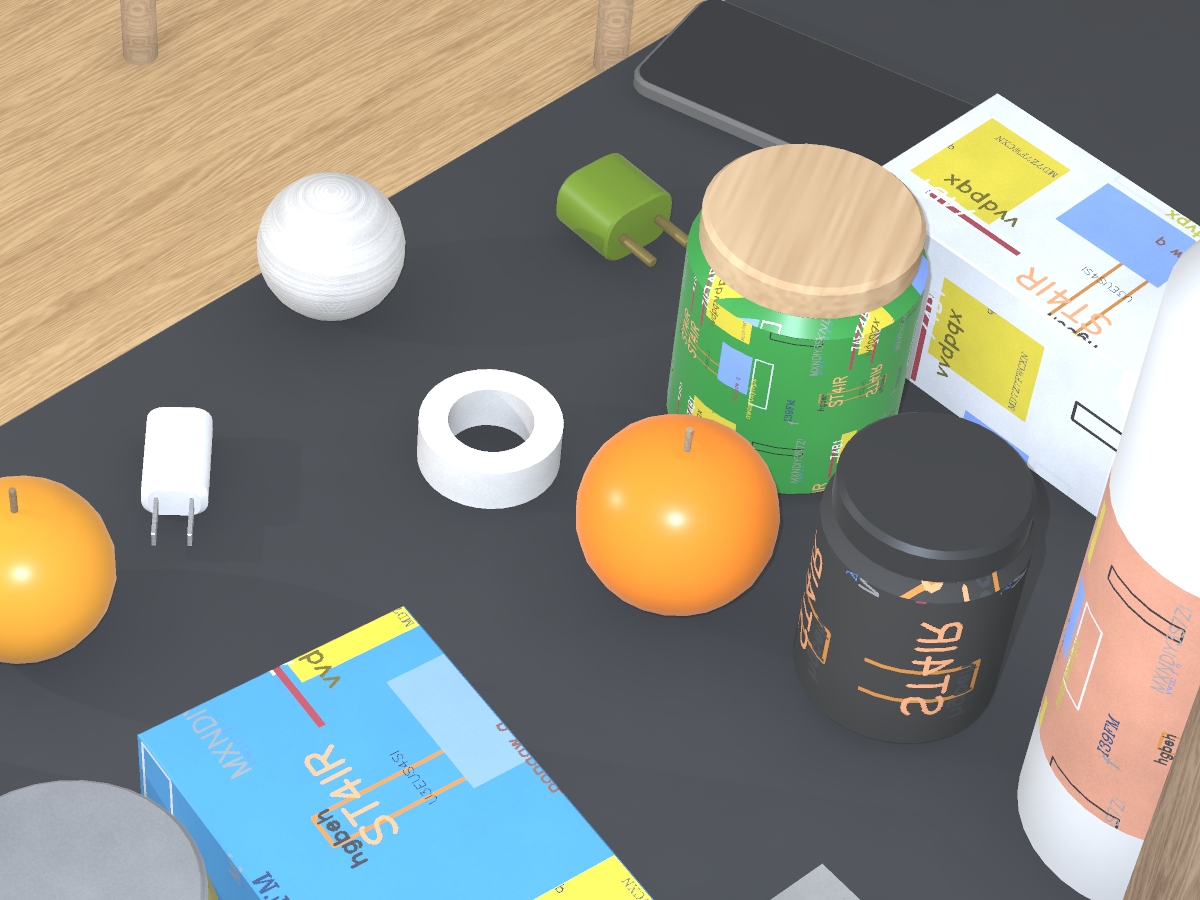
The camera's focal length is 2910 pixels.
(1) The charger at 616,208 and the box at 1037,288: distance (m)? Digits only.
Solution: 0.179
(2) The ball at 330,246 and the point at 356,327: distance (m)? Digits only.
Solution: 0.049
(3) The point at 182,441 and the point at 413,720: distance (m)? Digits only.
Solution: 0.189
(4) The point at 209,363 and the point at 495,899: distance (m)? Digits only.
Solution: 0.313
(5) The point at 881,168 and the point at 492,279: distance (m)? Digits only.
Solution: 0.178
